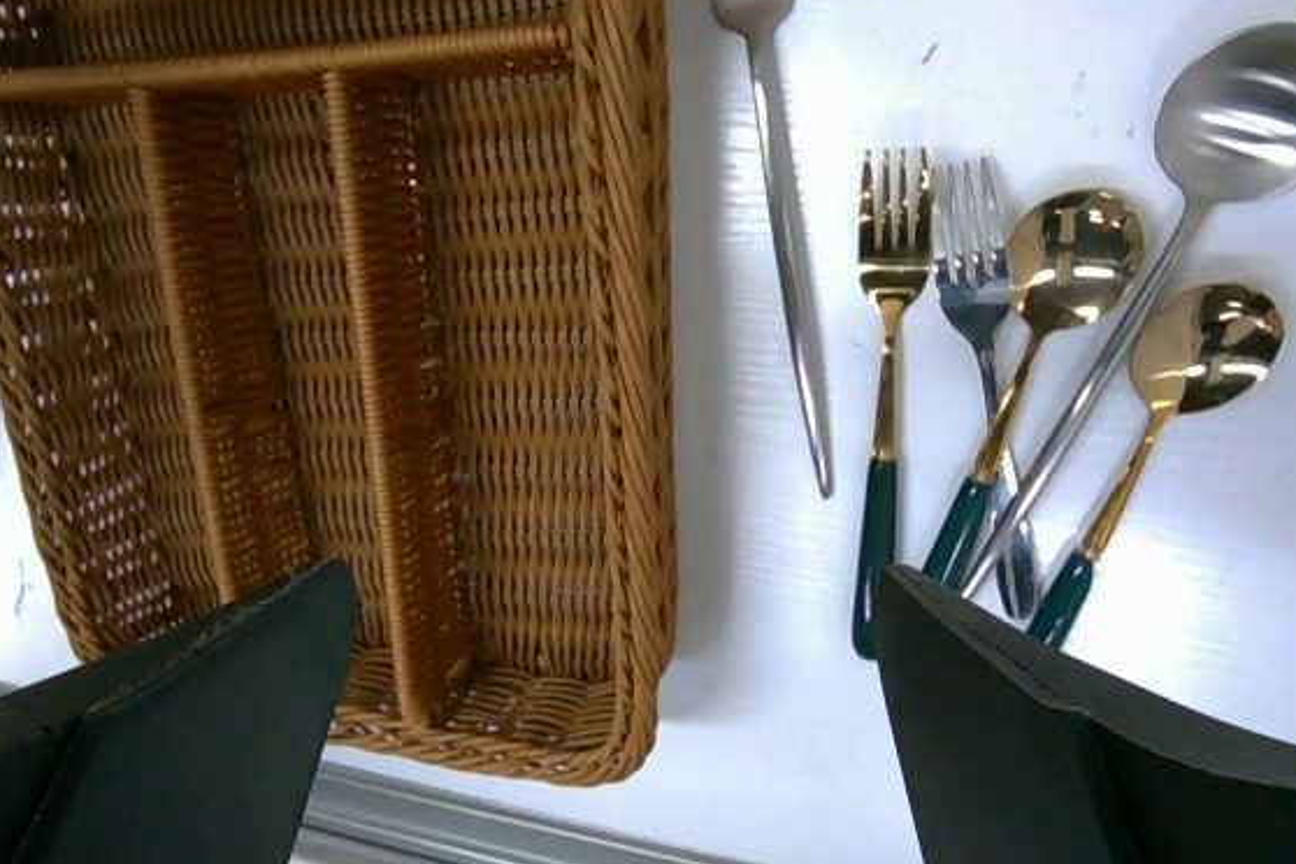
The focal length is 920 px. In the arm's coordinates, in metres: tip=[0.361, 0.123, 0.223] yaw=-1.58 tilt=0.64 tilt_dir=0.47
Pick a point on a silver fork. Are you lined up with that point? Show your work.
Silver fork: pixel (776, 219)
Where the gripper would land if it went straight down: (818, 356)
Error right in the image ≈ -0.017 m
Error up in the image ≈ 0.049 m
Image right, in the arm's axes = (cos(yaw), sin(yaw)) = (cos(-1.58), sin(-1.58)) = (-0.009, -1.000)
Image up, in the arm's axes = (-sin(yaw), cos(yaw)) = (1.000, -0.009)
Move = error right × image right + error up × image up = -0.017 × (-0.009, -1.000) + 0.049 × (1.000, -0.009) = (0.049, 0.017) m
Target = tip + move = (0.361, 0.123) + (0.049, 0.017) = (0.410, 0.140) m
Distance to move = √(0.049² + 0.017²) = 0.052 m
Lined up (within 0.02 m)? 0.052 ≥ 0.02, so no
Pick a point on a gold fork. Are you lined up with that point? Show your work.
Gold fork: pixel (888, 358)
Where the gripper would land if it went straight down: (818, 356)
Error right in the image ≈ 0.025 m
Error up in the image ≈ 0.001 m
Image right, in the arm's axes = (cos(yaw), sin(yaw)) = (cos(-1.58), sin(-1.58)) = (-0.009, -1.000)
Image up, in the arm's axes = (-sin(yaw), cos(yaw)) = (1.000, -0.009)
Move = error right × image right + error up × image up = 0.025 × (-0.009, -1.000) + 0.001 × (1.000, -0.009) = (0.001, -0.025) m
Target = tip + move = (0.361, 0.123) + (0.001, -0.025) = (0.362, 0.098) m
Distance to move = √(0.001² + (-0.025)²) = 0.025 m
Lined up (within 0.02 m)? 0.025 ≥ 0.02, so no
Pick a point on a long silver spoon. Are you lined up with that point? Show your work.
Long silver spoon: pixel (1253, 108)
Where the gripper would land if it went straight down: (818, 356)
Error right in the image ≈ 0.122 m
Error up in the image ≈ 0.083 m
Image right, in the arm's axes = (cos(yaw), sin(yaw)) = (cos(-1.58), sin(-1.58)) = (-0.009, -1.000)
Image up, in the arm's axes = (-sin(yaw), cos(yaw)) = (1.000, -0.009)
Move = error right × image right + error up × image up = 0.122 × (-0.009, -1.000) + 0.083 × (1.000, -0.009) = (0.082, -0.123) m
Target = tip + move = (0.361, 0.123) + (0.082, -0.123) = (0.443, 0.000) m
Distance to move = √(0.082² + (-0.123)²) = 0.148 m
Lined up (within 0.02 m)? 0.148 ≥ 0.02, so no
